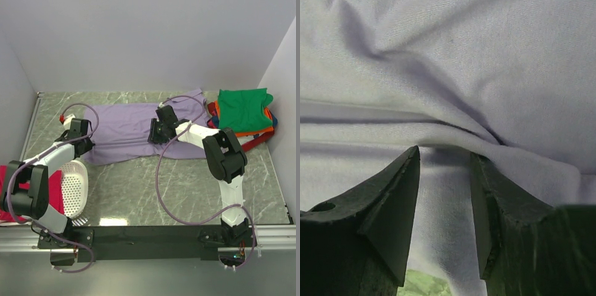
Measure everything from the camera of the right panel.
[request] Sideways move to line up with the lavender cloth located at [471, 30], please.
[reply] 1.3 cm right
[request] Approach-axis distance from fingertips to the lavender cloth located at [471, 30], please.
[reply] 3.6 cm
